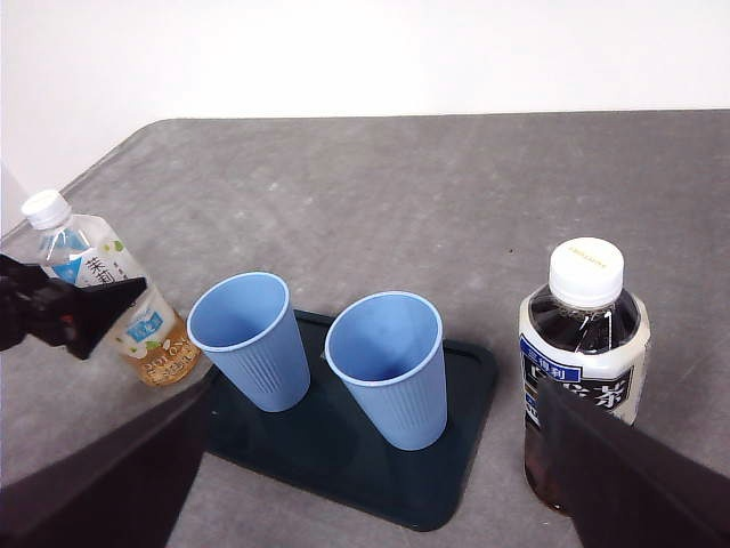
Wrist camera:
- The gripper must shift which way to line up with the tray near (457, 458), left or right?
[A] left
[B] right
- [B]
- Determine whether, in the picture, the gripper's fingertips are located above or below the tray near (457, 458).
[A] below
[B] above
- [B]
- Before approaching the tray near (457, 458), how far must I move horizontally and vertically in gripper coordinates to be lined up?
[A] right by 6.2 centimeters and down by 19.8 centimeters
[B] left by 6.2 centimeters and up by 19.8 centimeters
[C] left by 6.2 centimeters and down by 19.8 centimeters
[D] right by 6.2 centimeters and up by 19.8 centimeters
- [A]
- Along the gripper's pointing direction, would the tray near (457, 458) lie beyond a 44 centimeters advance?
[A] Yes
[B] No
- [B]
